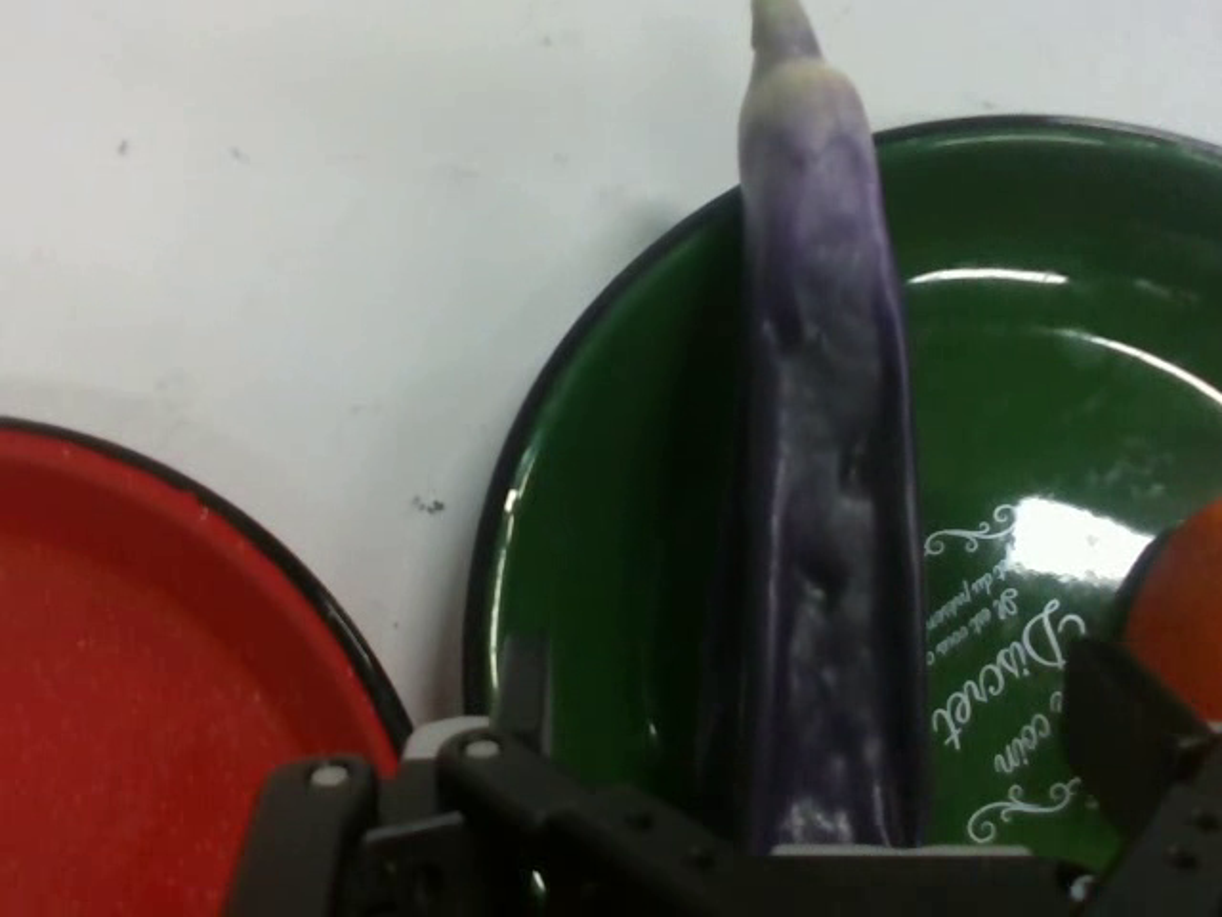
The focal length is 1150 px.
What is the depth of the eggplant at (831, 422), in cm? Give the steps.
True span: about 2.7 cm
Edges: (743, 426), (909, 420)
Apparent span = sqrt((909 - 743)^2 + (426 - 420)^2) = 166 px
Depth = focal length * true span / apparent span = 1150 * 2.7 / 166 = 18.7 cm
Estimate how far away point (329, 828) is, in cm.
11.1
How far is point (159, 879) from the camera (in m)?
0.238
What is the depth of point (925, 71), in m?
0.285
